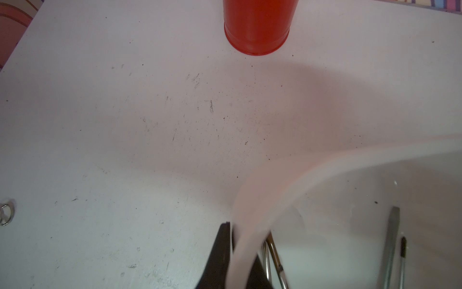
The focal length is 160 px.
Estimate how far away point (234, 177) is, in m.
0.18
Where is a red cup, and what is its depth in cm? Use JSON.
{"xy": [257, 20], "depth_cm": 17.7}
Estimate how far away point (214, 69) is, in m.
0.22
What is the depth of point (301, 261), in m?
0.16
